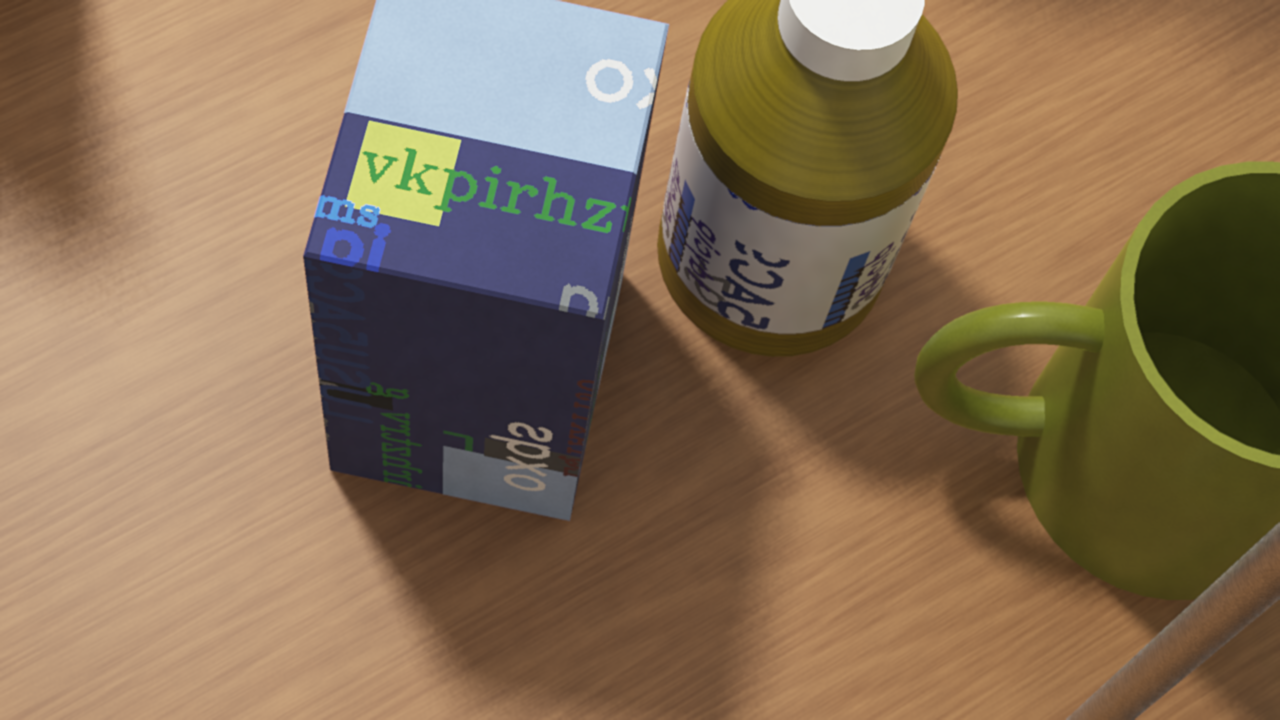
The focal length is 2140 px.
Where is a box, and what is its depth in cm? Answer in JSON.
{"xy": [478, 243], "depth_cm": 43.1}
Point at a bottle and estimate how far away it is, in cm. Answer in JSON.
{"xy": [801, 166], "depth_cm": 47.9}
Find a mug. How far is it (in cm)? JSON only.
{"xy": [1115, 411], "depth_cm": 48.6}
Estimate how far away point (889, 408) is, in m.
0.56
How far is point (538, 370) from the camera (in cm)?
45.7
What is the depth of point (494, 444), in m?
0.50
